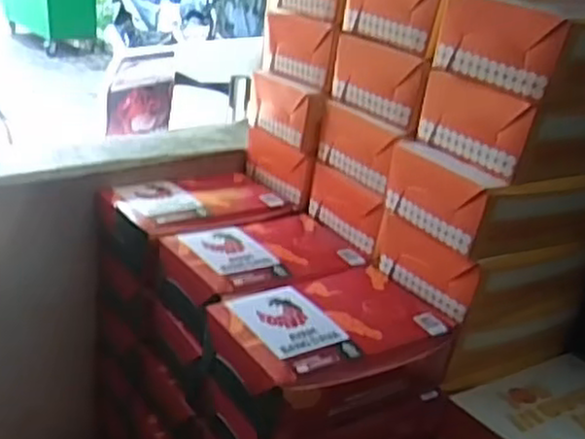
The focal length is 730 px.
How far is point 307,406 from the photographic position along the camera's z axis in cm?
51.7

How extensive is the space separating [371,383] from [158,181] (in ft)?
1.166

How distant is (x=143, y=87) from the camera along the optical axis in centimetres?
274.4

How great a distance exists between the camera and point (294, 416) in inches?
20.32

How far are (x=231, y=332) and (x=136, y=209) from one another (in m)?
0.213

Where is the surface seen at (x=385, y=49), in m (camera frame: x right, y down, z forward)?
(0.082, -0.151, 0.666)

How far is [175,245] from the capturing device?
0.663 metres

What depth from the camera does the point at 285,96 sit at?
0.764 m

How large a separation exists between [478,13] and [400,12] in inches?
3.56

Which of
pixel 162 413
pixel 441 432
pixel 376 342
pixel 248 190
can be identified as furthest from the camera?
pixel 248 190

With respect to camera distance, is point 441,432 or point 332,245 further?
point 332,245

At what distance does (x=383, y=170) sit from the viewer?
26.39 inches

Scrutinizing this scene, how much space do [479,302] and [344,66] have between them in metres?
0.264

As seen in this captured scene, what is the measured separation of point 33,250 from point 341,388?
1.296 ft

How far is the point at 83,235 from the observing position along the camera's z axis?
78.0 centimetres

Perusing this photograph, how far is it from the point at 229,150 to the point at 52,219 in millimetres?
220

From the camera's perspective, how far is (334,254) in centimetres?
69.9

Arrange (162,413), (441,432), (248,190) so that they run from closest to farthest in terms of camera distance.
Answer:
(441,432)
(162,413)
(248,190)

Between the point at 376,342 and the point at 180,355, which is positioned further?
the point at 180,355

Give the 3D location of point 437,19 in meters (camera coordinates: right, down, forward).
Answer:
(0.118, -0.162, 0.611)

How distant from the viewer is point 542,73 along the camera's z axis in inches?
21.10

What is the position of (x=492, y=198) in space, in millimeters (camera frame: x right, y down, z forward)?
(152, -15, 563)
